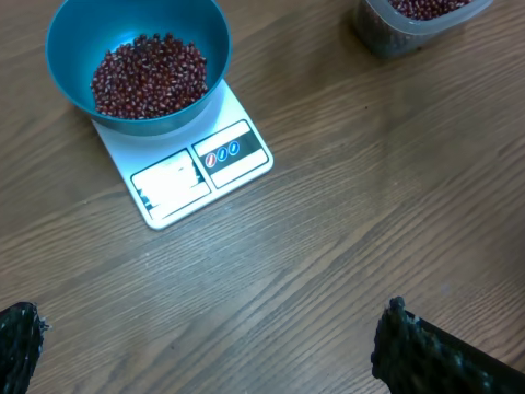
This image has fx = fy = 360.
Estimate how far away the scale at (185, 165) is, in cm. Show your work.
True size ≈ 15.1 cm
Opposite edges: (123, 178), (245, 112)
Size in the image = √((245 − 123)² + (178 − 112)²) = 139 px
Depth = focal length × true size ÷ size in the image = 360 × 15.1 ÷ 139 = 39.1 cm
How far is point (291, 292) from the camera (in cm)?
35.9
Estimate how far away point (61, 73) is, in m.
0.32
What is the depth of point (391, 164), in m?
0.41
